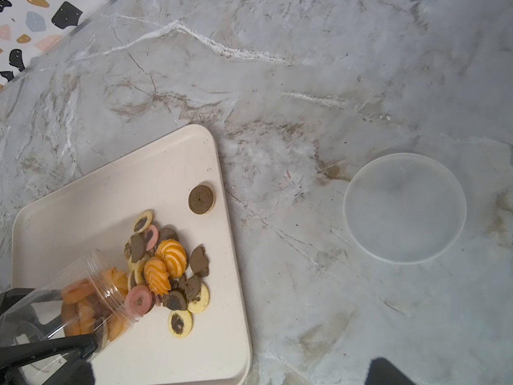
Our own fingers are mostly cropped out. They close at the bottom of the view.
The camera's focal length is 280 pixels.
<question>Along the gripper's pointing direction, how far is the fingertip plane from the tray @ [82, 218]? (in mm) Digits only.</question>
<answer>292</answer>
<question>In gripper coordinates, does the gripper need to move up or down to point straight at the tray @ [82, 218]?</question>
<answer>down</answer>
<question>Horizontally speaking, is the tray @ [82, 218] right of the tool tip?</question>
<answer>No</answer>
